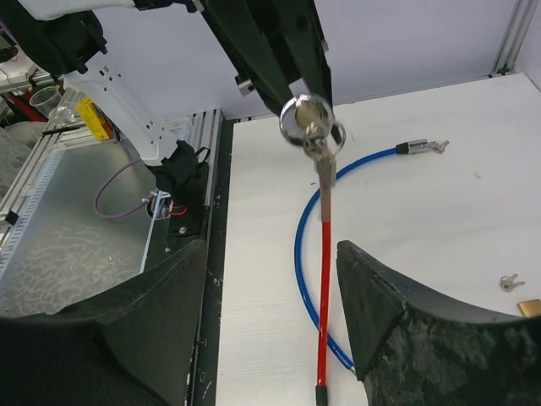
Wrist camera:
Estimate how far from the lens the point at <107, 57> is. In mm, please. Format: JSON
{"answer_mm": 486}
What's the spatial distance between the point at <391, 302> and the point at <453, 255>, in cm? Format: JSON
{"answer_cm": 53.9}
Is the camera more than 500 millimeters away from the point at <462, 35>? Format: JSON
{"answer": true}
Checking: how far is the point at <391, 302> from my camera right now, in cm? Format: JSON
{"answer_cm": 8.0}
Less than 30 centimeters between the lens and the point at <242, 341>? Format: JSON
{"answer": false}
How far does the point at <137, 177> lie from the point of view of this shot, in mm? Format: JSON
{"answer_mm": 813}
